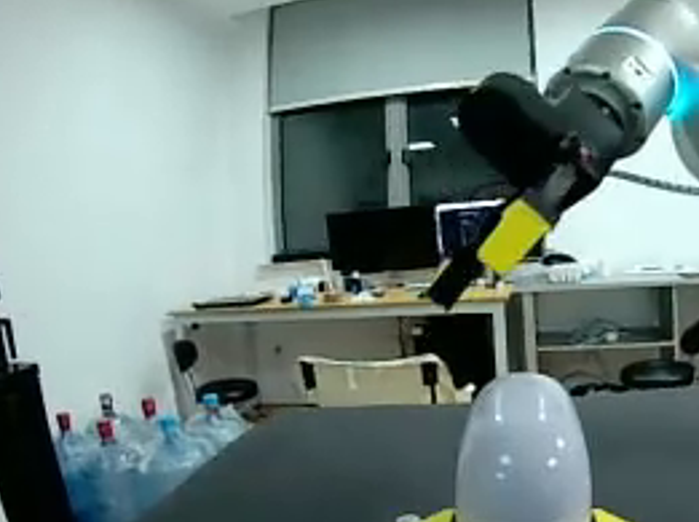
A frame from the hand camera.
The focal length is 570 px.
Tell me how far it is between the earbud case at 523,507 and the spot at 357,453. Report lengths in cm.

53

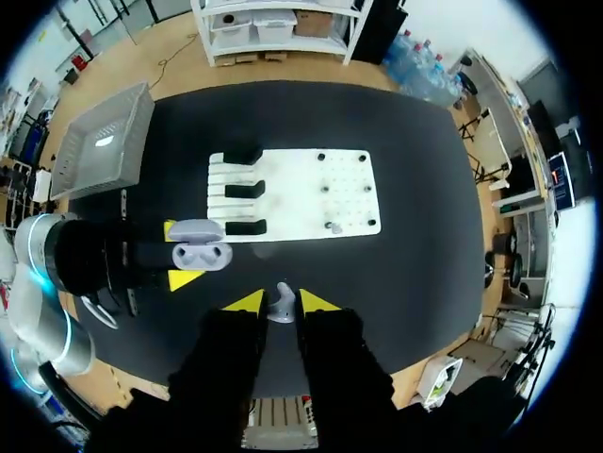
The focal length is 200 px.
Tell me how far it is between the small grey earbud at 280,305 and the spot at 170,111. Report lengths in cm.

46

